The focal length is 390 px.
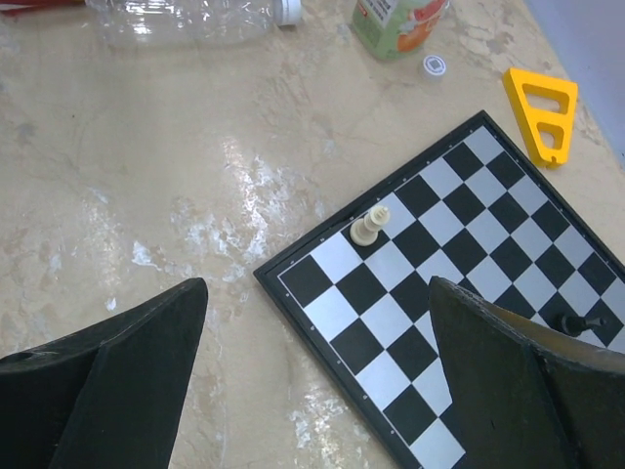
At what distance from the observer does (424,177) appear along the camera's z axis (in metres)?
0.391

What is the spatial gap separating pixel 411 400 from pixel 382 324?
0.067m

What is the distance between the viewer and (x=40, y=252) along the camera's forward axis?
324mm

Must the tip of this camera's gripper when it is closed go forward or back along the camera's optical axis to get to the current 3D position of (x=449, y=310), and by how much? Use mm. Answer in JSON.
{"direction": "back", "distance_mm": 23}

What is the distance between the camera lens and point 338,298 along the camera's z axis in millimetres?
338

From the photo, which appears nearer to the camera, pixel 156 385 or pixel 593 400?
pixel 593 400

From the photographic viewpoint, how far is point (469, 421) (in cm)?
11.1

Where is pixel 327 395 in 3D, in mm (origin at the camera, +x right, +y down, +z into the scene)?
(6, 134, 332)

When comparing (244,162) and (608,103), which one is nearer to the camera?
(244,162)

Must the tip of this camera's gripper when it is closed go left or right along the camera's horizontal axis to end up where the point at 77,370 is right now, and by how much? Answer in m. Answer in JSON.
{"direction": "left", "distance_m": 0.044}

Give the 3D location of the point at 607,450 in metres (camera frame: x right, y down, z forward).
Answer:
(0.046, 0.033, 0.060)

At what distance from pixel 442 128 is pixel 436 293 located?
346 millimetres

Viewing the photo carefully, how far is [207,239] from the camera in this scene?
0.354 m

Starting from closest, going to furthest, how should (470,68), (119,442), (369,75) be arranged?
(119,442) < (369,75) < (470,68)

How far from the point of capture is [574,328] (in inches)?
14.06

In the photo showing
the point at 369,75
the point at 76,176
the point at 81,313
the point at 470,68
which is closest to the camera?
the point at 81,313

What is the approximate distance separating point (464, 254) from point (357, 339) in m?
0.136

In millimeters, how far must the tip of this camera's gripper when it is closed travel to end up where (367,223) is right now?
180

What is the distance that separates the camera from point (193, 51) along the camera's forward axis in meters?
0.410

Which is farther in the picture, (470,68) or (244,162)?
(470,68)

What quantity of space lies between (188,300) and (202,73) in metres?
0.346

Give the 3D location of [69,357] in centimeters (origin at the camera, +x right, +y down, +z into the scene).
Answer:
(-4.9, 2.3, 7.4)

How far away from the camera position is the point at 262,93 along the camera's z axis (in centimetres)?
41.0

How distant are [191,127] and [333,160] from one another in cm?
14.7

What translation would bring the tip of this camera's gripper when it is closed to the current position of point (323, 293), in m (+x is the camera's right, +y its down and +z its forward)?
(0.004, 0.029, 0.188)

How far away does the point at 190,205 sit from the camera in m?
0.360

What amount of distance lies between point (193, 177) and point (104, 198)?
3.22 inches
